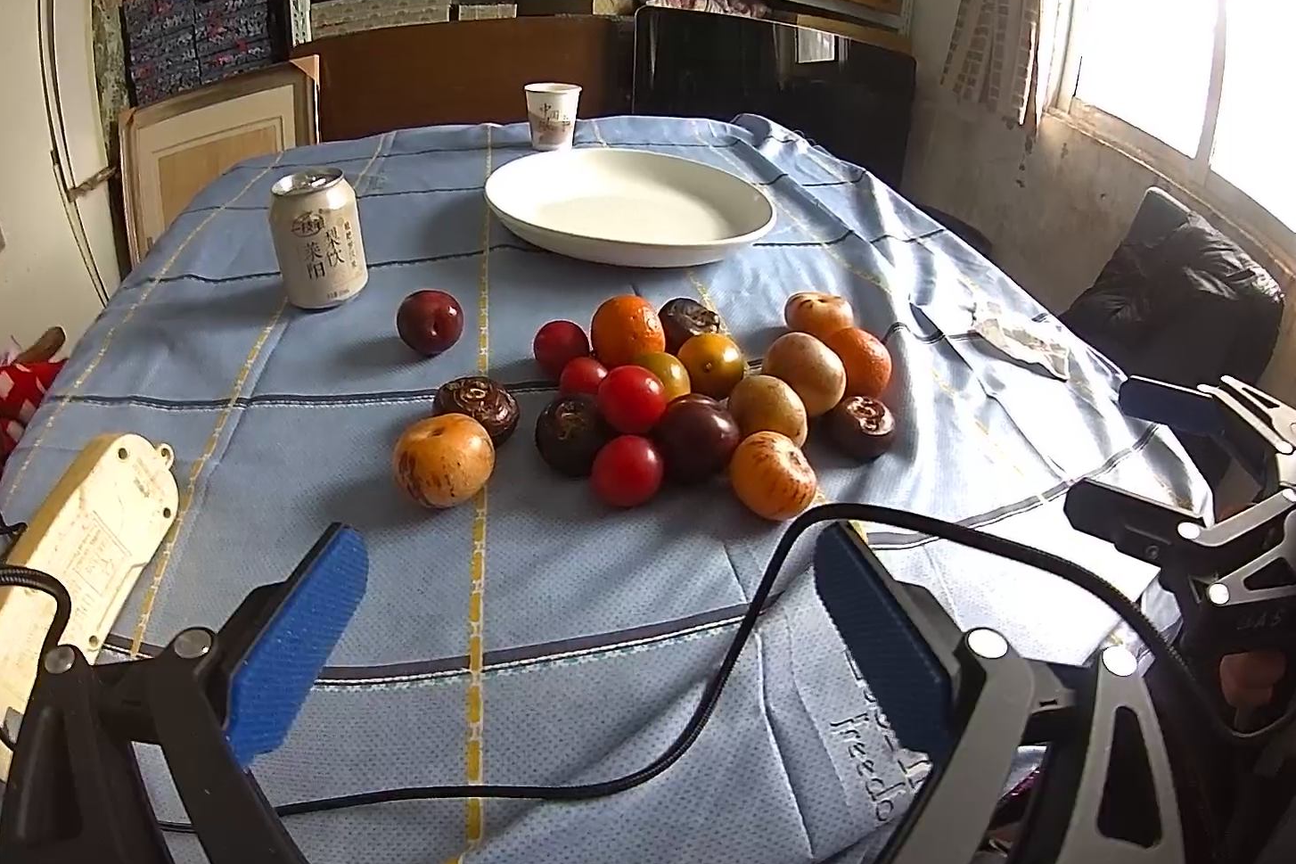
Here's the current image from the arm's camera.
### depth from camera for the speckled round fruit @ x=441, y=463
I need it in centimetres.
22 centimetres

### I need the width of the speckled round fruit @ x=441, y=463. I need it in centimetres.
4 centimetres

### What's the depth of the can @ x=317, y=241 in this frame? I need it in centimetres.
33 centimetres

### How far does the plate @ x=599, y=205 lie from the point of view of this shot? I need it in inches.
20 inches

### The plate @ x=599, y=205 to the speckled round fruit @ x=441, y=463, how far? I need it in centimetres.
36 centimetres

